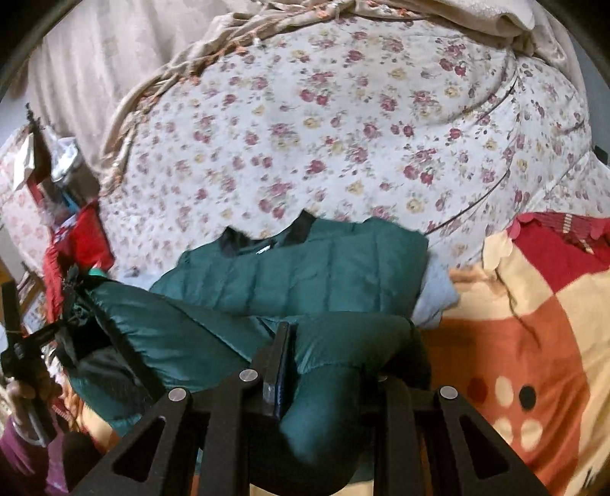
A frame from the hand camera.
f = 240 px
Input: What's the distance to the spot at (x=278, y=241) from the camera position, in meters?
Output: 0.38 meters
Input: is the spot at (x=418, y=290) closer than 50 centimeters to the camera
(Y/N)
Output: Y
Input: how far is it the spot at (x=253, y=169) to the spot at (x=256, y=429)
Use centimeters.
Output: 43 centimeters
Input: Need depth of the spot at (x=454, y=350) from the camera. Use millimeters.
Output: 235 millimeters
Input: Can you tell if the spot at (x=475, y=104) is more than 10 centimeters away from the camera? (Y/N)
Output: Y
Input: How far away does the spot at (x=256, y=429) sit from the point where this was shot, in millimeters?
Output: 66 millimeters
